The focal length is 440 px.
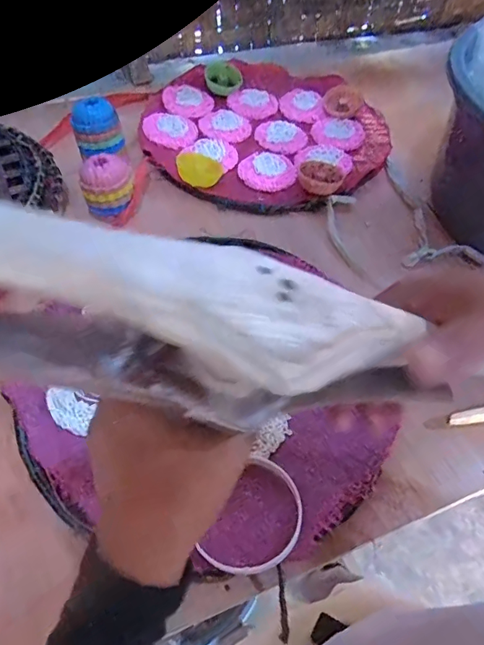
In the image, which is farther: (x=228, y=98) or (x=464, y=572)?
(x=464, y=572)

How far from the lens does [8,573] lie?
33.8 centimetres

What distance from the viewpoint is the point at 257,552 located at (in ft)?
1.096

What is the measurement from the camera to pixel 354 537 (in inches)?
14.30

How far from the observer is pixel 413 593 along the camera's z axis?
115.3 centimetres

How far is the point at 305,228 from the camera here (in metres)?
0.557

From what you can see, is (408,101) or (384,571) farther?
(384,571)

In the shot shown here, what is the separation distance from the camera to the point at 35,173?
1.767ft

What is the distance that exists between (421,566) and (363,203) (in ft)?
3.429

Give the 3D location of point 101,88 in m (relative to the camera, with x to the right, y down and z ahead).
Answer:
(-0.264, -0.437, 0.821)

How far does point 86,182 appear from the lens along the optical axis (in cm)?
52.1

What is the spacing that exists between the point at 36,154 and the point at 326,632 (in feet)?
2.031

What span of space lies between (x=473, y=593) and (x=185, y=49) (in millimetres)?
1469

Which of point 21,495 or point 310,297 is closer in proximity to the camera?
point 310,297

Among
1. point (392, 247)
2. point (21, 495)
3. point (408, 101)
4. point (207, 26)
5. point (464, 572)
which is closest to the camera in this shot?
point (21, 495)

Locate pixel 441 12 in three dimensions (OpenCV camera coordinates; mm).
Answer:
(460, -715, 1011)

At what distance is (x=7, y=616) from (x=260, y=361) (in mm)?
318

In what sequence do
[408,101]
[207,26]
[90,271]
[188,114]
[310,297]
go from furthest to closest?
[207,26] → [408,101] → [188,114] → [310,297] → [90,271]

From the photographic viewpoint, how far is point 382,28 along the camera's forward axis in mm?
982

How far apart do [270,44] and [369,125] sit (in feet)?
1.368

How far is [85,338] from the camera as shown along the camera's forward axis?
0.171 meters

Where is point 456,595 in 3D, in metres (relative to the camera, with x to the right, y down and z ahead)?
(0.555, 0.706, 1.135)

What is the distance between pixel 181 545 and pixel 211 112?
647 mm
